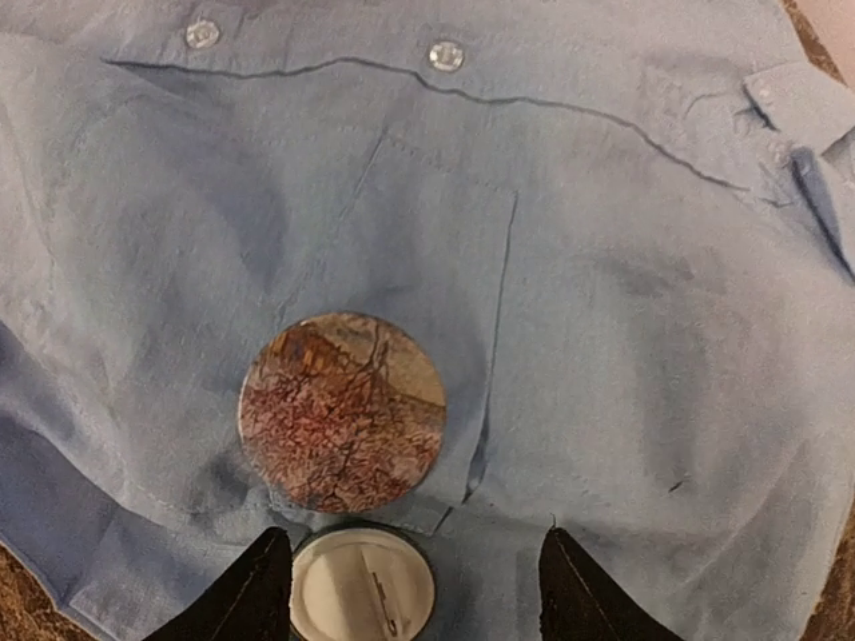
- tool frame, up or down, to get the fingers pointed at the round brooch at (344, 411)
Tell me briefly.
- Shift up.
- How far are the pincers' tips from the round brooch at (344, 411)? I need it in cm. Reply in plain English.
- Straight-line range from the fingertips to the round brooch at (344, 411): 3.7cm.
